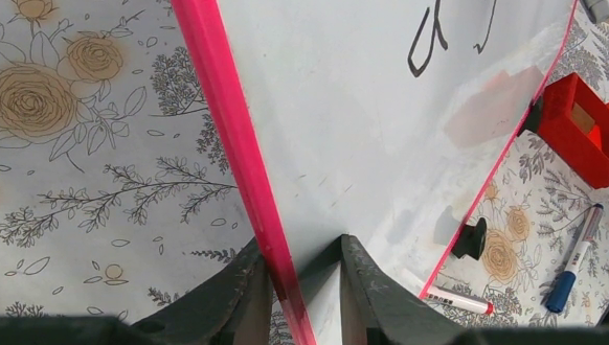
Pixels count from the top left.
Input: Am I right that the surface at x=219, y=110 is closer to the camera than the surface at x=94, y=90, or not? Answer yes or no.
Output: yes
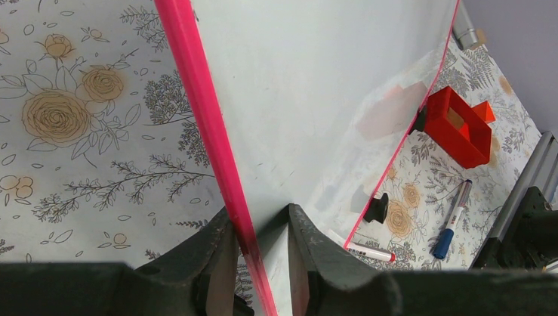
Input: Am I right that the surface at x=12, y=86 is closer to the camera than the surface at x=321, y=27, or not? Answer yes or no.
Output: no
